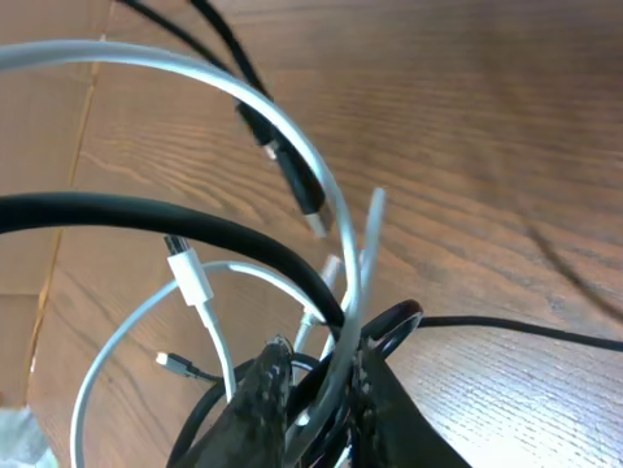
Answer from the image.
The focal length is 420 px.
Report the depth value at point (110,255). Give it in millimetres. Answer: 592 mm
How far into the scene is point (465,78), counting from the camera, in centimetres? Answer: 27.0 cm
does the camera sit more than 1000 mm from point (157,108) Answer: no
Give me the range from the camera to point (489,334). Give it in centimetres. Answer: 24.2 cm
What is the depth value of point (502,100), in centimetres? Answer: 25.3 cm
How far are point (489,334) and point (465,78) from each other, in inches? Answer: 6.3 in
